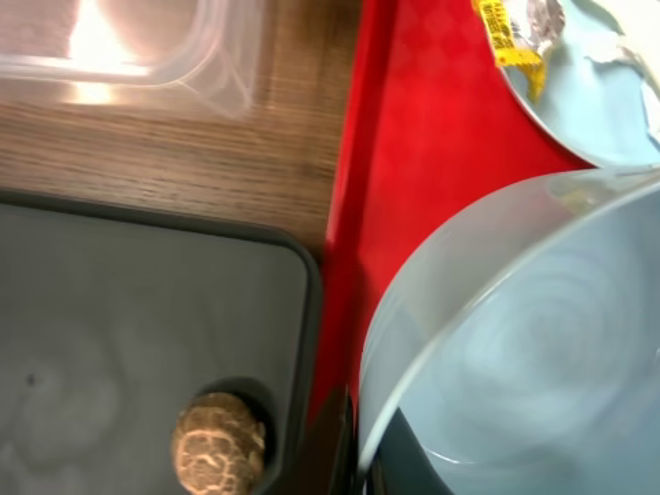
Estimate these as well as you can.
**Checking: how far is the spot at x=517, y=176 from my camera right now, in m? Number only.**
0.210

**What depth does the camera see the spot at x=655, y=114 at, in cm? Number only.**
19.1

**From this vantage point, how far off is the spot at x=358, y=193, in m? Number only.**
0.214

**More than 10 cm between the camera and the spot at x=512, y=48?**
Yes.

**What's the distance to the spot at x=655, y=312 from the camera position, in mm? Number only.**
108

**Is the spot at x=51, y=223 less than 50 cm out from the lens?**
Yes.

